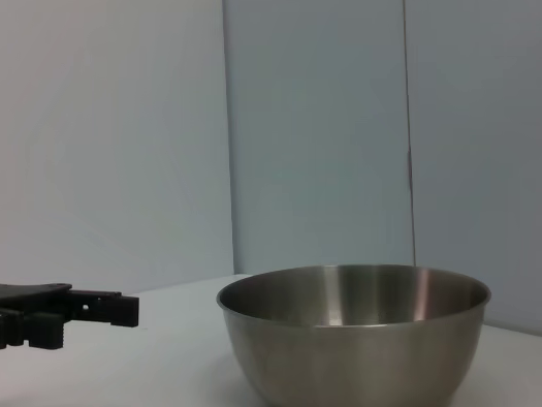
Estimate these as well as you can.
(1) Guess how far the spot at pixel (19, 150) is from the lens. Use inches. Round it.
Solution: 33
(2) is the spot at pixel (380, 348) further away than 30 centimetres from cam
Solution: Yes.
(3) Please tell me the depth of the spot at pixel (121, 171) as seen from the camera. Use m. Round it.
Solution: 0.95
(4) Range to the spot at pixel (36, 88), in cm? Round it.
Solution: 86
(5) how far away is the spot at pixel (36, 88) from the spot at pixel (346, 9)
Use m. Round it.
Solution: 0.43
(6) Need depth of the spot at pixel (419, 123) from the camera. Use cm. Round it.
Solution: 77
